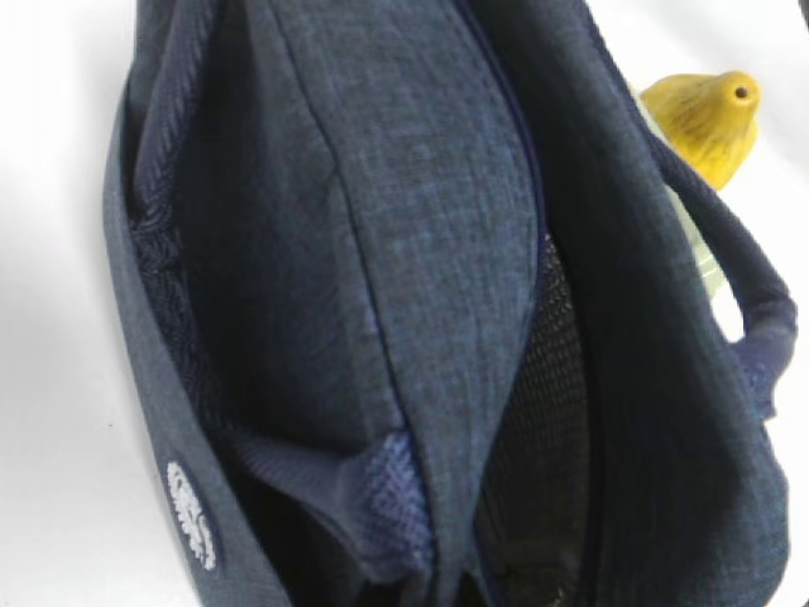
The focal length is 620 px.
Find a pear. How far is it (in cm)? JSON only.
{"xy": [707, 114], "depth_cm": 31.1}
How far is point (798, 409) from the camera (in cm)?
39.0
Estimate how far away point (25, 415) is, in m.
0.283
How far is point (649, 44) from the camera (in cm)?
43.5
